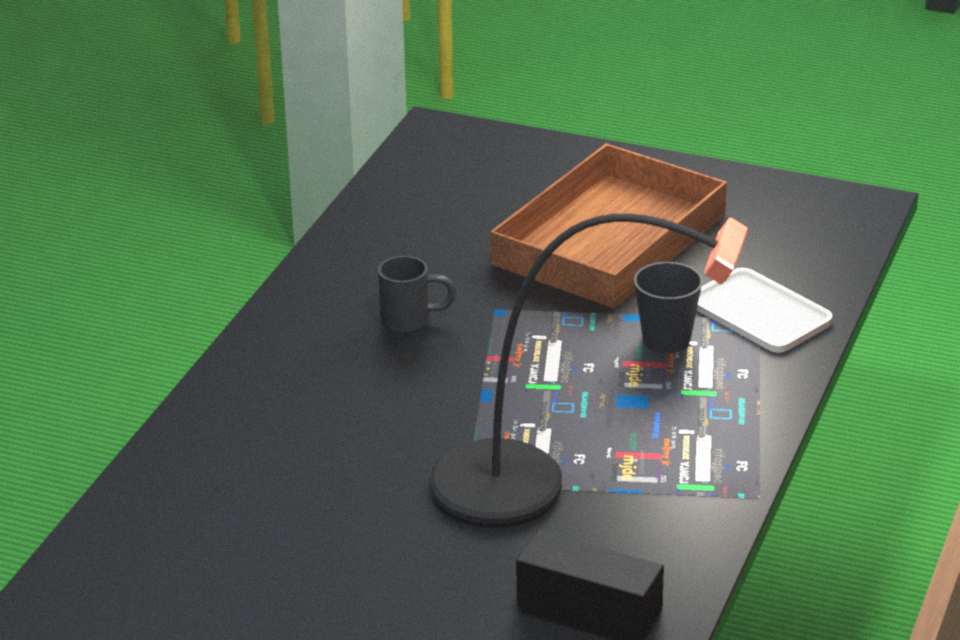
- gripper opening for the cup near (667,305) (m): 0.07
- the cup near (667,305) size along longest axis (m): 0.12
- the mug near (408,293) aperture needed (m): 0.10
